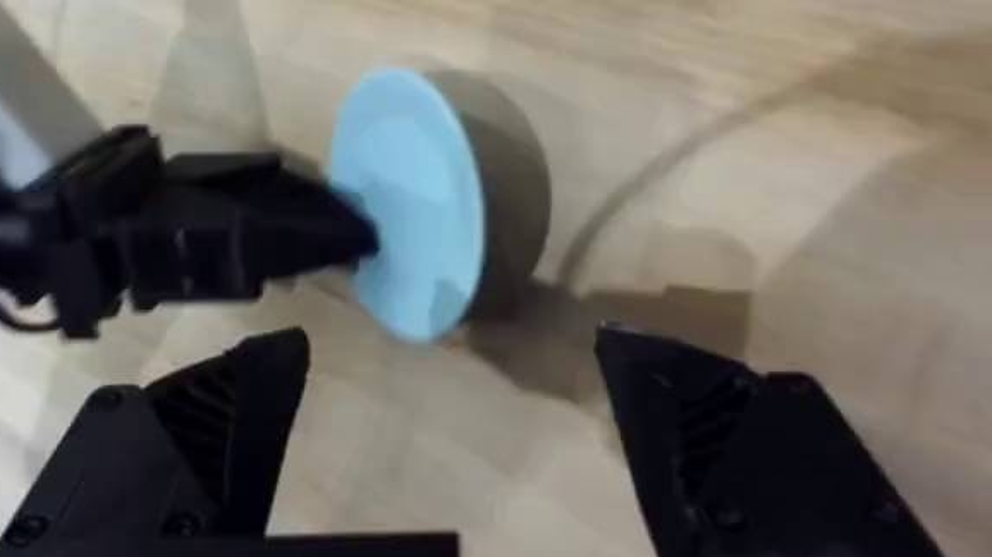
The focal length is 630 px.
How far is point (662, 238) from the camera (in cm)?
24.6
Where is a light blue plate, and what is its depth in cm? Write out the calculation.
Position in the image: (401, 165)
Edge pixels: (380, 70), (440, 334)
Span in the image = √((440 - 380)² + (334 - 70)²) = 271 px
Physical span ≈ 11.2 cm
Distance = focal length · physical span / span in the image = 630 · 11.2 / 271 = 26.0 cm
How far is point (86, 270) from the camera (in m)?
0.241
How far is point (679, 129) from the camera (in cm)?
23.8
